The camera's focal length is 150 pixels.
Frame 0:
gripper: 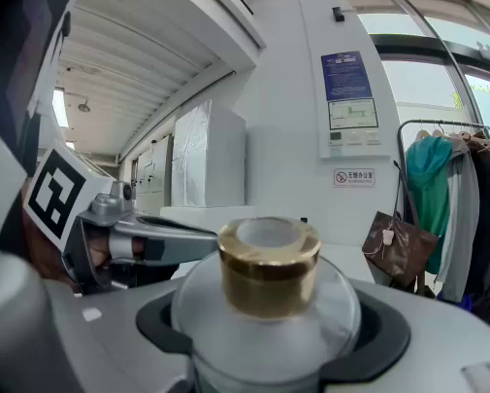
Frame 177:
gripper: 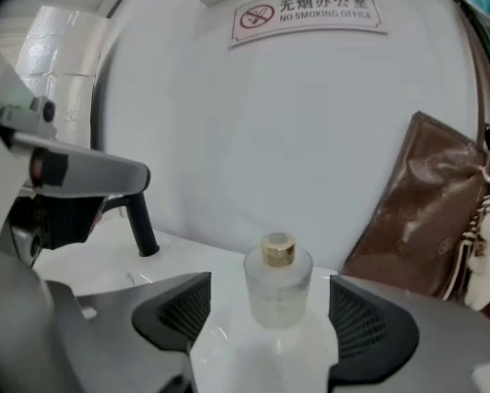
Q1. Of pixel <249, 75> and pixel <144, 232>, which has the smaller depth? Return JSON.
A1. {"result": "pixel <249, 75>"}

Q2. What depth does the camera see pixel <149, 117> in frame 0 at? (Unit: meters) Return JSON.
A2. {"result_m": 2.49}

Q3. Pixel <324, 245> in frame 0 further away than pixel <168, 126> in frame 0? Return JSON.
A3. {"result": false}

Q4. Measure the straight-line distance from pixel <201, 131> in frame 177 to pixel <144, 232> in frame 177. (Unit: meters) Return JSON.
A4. {"result_m": 0.22}

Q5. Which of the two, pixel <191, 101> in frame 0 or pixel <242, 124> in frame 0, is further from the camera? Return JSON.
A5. {"result": "pixel <191, 101> in frame 0"}

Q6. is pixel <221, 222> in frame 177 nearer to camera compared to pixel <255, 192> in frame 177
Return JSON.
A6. {"result": false}

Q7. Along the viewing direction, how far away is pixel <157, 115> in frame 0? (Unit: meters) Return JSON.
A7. {"result_m": 2.25}

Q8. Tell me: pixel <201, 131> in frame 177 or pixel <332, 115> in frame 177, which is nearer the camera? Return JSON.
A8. {"result": "pixel <332, 115> in frame 177"}

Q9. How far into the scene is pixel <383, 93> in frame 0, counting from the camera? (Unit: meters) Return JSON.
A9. {"result_m": 0.55}

